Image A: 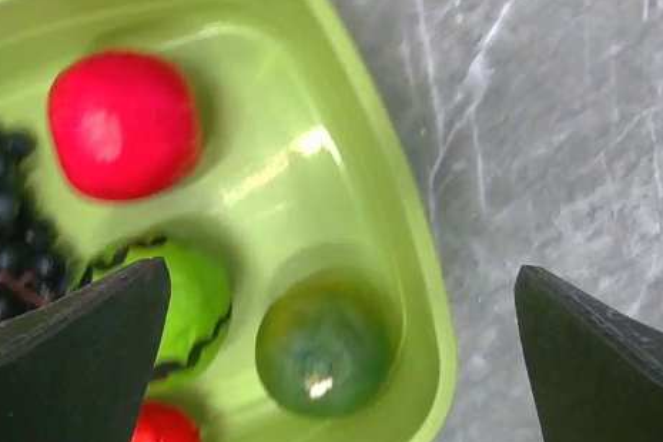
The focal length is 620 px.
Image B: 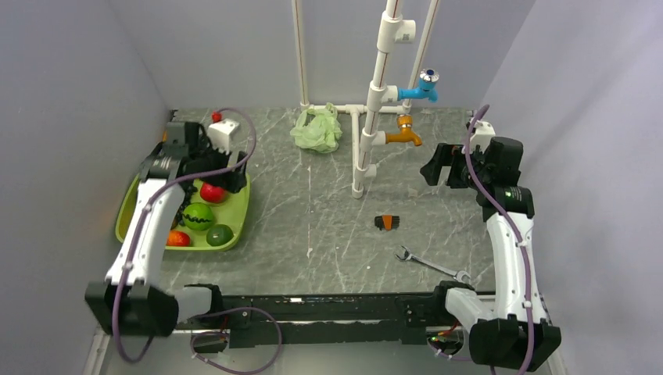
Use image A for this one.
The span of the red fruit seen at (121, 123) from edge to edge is 0.07 m.
